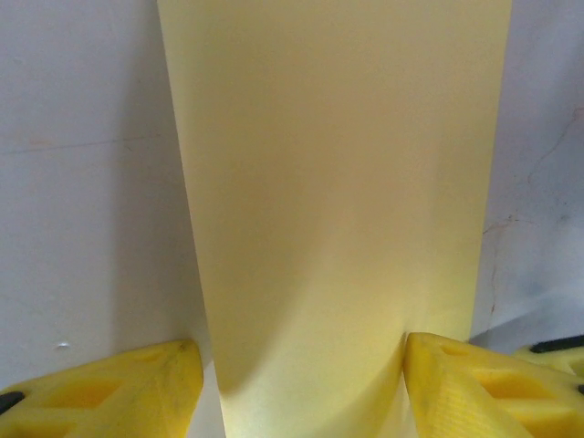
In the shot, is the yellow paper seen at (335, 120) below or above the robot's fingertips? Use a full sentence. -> In the shot, the yellow paper seen at (335, 120) is above the robot's fingertips.
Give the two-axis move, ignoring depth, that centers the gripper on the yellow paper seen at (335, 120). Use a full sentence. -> Centering the claw on the yellow paper means moving it 0 inches to the right and 2 inches up.
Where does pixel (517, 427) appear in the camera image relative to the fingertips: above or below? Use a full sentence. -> Pixel (517, 427) appears below the fingertips in the camera image.
